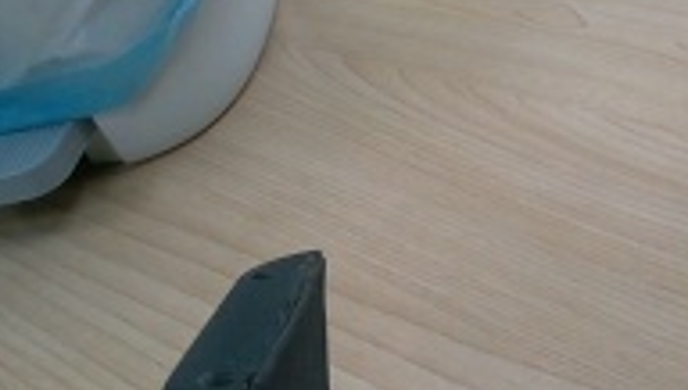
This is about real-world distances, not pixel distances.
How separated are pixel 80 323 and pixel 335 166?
0.320 ft

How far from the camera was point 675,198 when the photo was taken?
22.4 cm

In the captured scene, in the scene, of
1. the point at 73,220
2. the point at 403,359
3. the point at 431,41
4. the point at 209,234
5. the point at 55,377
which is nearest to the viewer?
the point at 403,359

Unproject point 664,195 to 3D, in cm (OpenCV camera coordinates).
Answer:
(9.7, 0.0, 22.6)

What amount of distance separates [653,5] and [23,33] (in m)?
0.224

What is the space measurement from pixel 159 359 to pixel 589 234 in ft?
0.434

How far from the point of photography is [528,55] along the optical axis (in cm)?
29.6

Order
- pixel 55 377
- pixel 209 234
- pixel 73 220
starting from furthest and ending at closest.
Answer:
pixel 73 220 → pixel 209 234 → pixel 55 377

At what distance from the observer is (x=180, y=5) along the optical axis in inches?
11.00

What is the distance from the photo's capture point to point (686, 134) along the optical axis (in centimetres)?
24.2

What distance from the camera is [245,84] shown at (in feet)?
1.090

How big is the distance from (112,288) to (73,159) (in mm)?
51

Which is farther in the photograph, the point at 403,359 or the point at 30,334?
the point at 30,334

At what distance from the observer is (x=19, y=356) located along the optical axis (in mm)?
253

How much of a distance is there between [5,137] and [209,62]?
75 millimetres

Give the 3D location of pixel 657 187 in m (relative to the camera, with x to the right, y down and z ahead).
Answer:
(0.096, -0.002, 0.229)

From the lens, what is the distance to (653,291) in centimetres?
20.2

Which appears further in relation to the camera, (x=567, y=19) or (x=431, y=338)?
(x=567, y=19)

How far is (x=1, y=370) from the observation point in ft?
0.821

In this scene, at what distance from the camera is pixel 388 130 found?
286 mm

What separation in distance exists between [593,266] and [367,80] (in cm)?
13.3

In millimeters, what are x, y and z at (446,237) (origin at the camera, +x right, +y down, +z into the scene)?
(32, 13, 239)

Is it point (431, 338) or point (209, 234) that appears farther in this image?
point (209, 234)
